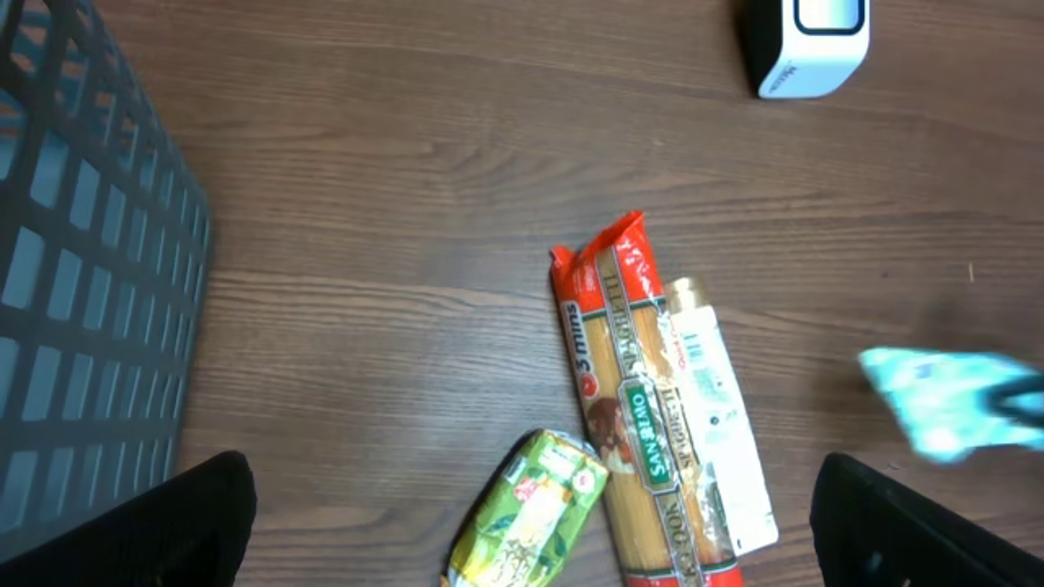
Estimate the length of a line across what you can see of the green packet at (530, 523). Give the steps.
Physical size ≈ 6.6 cm
Edge pixels: (485, 500), (573, 545)
Size in pixels = √((573 − 485)² + (545 − 500)²) = 99 px
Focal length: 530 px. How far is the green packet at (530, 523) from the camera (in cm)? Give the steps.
Distance from the camera = focal length × physical size ÷ size in pixels = 530 × 6.6 ÷ 99 = 35.3 cm
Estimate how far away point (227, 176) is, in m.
0.406
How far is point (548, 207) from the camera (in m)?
0.446
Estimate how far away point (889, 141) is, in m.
0.528
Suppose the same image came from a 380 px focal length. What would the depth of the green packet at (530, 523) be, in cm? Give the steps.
Distance from the camera = focal length × physical size ÷ size in pixels = 380 × 6.6 ÷ 99 = 25.3 cm
